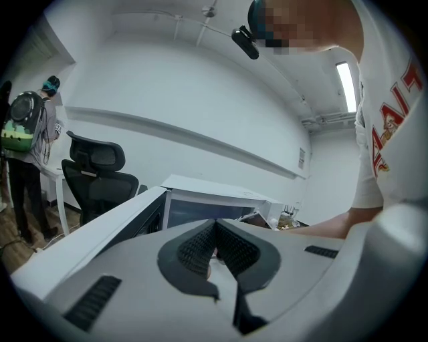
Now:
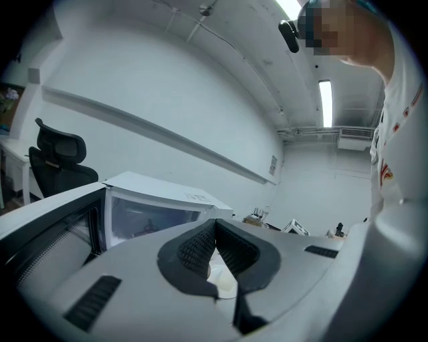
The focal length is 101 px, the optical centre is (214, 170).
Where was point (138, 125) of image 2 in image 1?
[167, 131]
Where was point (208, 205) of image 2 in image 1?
[261, 200]
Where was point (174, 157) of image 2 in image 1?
[204, 158]
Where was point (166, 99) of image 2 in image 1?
[190, 103]
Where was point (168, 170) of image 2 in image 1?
[199, 171]
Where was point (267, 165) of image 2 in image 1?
[296, 158]
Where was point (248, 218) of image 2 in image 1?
[280, 216]
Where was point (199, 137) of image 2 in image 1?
[226, 136]
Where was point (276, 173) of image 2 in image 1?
[305, 166]
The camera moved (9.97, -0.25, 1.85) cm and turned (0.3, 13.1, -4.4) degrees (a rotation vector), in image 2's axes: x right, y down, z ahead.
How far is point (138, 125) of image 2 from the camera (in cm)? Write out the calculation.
In image 1: (167, 131)
Lens distortion: too large to triangulate
Depth by eye ≈ 101.2 cm
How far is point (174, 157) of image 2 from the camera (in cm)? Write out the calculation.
In image 1: (204, 158)
Lens distortion: small
Corrected for the turn = (204, 158) rotated by (-0.3, -13.1, 4.4) degrees = (181, 156)
Parallax in x = 181 − 174 = 7 px, too small to triangulate
Depth by eye ≈ 132.3 cm
